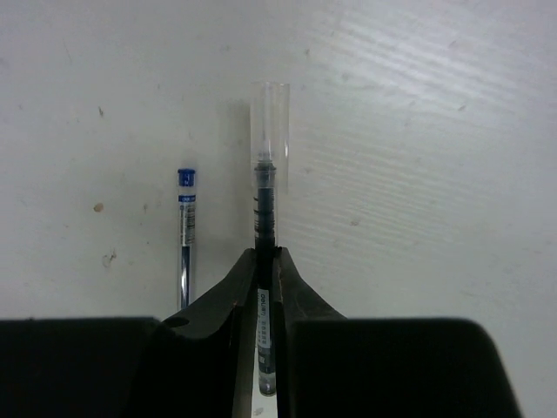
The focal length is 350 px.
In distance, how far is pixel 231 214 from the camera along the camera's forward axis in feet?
0.559

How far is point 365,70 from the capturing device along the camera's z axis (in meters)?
0.154

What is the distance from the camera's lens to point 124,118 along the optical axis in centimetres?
16.2

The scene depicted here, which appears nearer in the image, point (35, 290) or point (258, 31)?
point (258, 31)

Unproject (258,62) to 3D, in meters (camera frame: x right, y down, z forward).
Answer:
(-0.010, -0.067, 0.155)

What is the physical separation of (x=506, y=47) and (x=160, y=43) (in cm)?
15.4

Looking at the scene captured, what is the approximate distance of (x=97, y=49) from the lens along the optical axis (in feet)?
0.509

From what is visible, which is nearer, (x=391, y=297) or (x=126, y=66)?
(x=126, y=66)

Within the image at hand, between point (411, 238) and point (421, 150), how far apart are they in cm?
4.3

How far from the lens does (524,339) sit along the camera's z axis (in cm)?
18.1

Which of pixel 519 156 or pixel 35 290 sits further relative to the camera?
pixel 35 290

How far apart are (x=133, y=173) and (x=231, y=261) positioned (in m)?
0.065

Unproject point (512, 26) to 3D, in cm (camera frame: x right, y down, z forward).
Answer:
(10.1, -8.1, 14.9)

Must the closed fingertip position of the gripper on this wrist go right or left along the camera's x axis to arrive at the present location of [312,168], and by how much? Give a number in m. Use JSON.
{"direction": "right", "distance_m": 0.020}

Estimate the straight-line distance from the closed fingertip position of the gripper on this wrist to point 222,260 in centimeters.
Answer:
3.7

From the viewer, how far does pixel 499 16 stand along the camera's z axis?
148 millimetres

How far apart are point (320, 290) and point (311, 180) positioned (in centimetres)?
5.7

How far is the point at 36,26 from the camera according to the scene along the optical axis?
154 millimetres

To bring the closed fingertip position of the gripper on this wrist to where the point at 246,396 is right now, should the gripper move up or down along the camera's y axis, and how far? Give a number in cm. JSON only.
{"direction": "down", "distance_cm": 3.2}

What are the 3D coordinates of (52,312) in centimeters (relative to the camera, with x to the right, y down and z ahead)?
(-12.4, 5.5, 18.6)

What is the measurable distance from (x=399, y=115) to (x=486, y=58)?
0.147 feet

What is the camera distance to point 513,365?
185mm

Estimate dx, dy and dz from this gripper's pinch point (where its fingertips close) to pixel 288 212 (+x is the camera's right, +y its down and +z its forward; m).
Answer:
(0.009, -0.019, 0.020)

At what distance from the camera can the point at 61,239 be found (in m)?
0.176

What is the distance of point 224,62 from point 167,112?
0.035 metres
